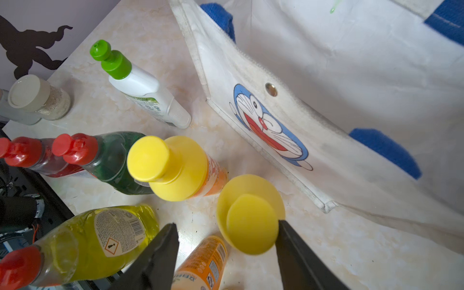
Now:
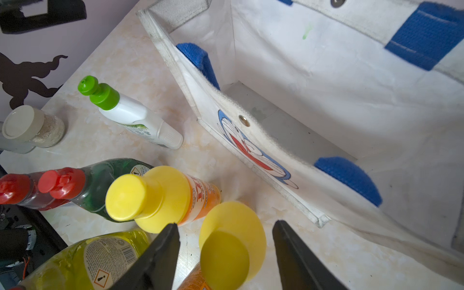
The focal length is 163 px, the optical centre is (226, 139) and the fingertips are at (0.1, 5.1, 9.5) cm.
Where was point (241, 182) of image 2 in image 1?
[248, 165]
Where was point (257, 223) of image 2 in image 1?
[276, 195]
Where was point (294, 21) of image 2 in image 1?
out of view
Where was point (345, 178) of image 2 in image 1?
[382, 149]
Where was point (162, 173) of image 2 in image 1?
[180, 142]
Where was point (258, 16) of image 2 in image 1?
out of view
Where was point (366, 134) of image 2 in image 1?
[386, 121]
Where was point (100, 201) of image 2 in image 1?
[111, 171]
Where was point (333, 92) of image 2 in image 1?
[355, 74]
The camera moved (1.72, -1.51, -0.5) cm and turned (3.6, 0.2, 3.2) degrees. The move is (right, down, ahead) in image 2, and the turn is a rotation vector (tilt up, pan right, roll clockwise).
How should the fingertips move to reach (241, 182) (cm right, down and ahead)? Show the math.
In image 1: (248, 165)
Lens distortion: small
Without the rotation = (248, 165) rotated by (-3.6, -0.2, -3.2) degrees = (249, 174)
Shift in x = 249 - 241 = 8 px, too small to triangulate
Estimated depth ~ 33.3 cm
Right of the camera ~ 3.1 cm
Down from the camera ~ 8.2 cm
From the fingertips = (right, down, depth) - fingertips = (3.1, 8.2, 33.3) - (0.1, 5.1, 9.5) = (3.0, 3.1, 23.8) cm
Between the fingers? no
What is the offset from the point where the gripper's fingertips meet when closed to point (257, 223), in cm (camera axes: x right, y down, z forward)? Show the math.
In image 1: (276, 195)
Lens distortion: small
Without the rotation = (276, 195) rotated by (-3.6, -0.2, -3.2) degrees = (280, 204)
Shift in x = 280 - 257 = 23 px
Pixels from centre = 280 - 226 = 54 px
Depth = (focal length * move right - pixels from centre * move ahead) / shift = (163 * 1.72 - 54 * (-0.5)) / 23 = (280.36 - (-27)) / 23 = 307.36 / 23 = 13.4 cm
Right of the camera ~ 2.6 cm
Down from the camera ~ 6.4 cm
From the fingertips = (right, down, depth) - fingertips = (2.6, 6.4, 13.4) - (0.1, 5.1, 9.5) = (2.5, 1.3, 3.9) cm
Between the fingers? no
